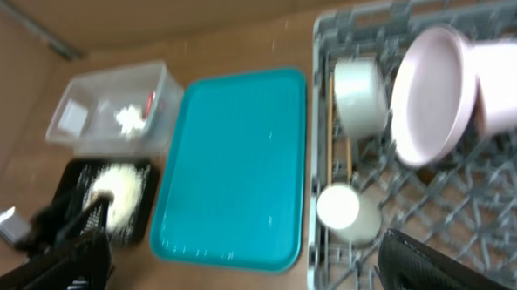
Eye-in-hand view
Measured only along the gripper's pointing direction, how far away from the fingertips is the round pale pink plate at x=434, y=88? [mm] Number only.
314
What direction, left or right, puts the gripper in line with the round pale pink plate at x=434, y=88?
right
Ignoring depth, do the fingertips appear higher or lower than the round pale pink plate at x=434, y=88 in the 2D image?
lower
